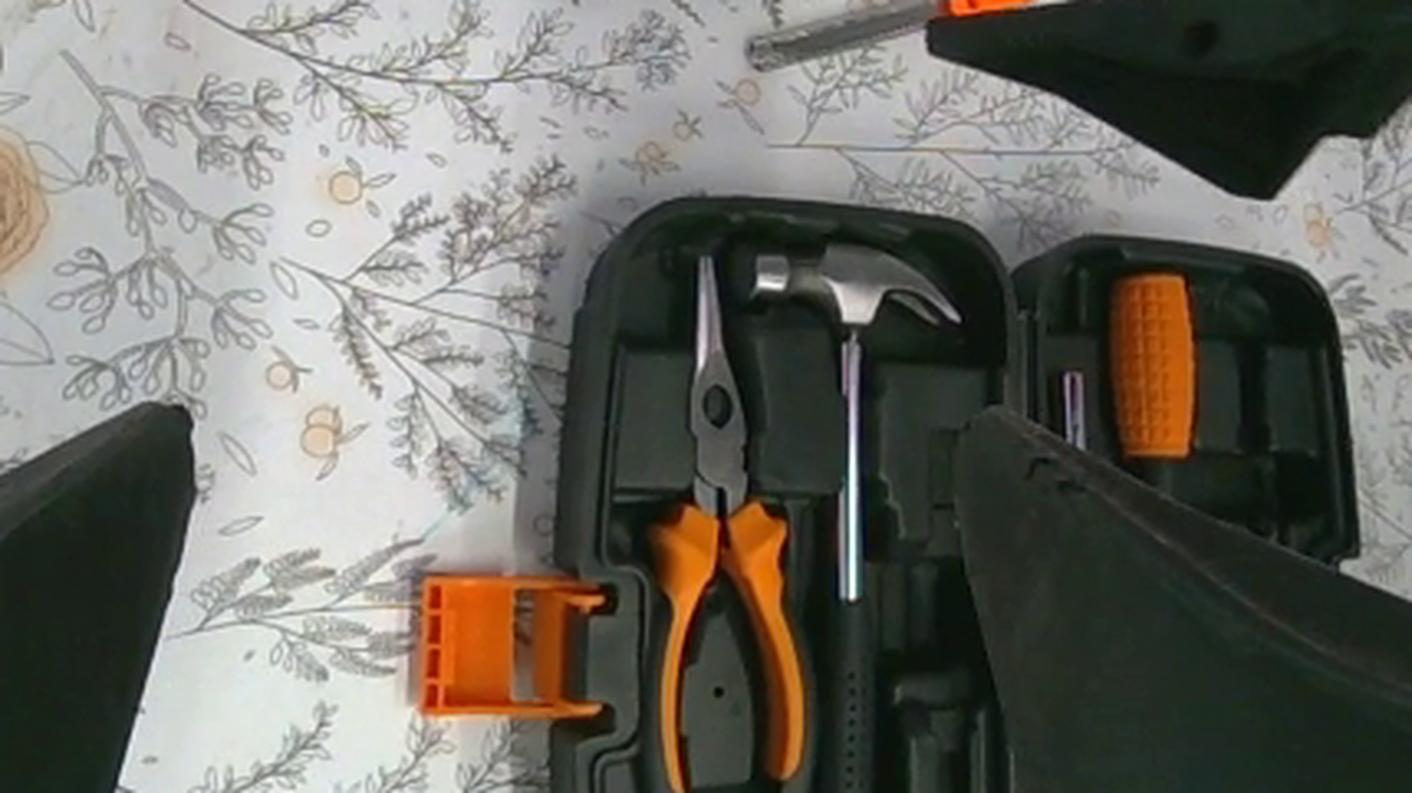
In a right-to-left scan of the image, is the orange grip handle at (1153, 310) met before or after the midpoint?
before
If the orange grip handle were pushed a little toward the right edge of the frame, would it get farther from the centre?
yes
